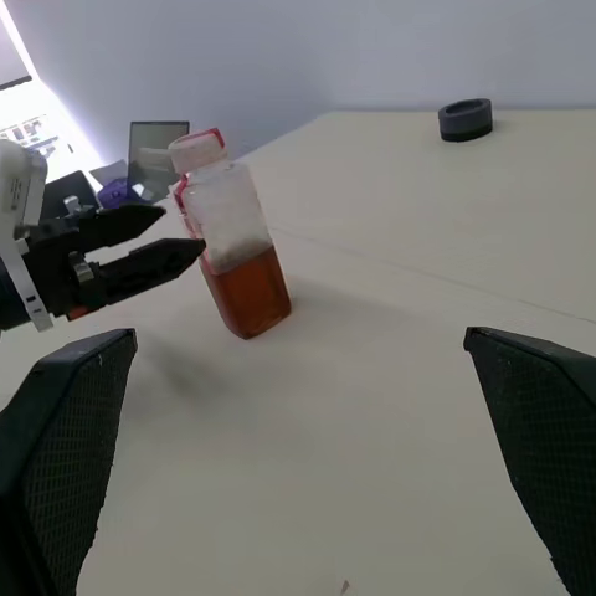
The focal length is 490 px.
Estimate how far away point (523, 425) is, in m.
0.082
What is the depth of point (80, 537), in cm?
7.1
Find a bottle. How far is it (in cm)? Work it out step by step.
Position in the image: (215, 195)
Edges: (195, 134), (261, 333)
Size in pixels = √((261 - 195)² + (333 - 134)²) = 210 px
Real size ≈ 16.7 cm
Distance from the camera = focal length × real size / size in pixels = 490 × 16.7 / 210 = 39.0 cm
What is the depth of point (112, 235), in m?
0.334
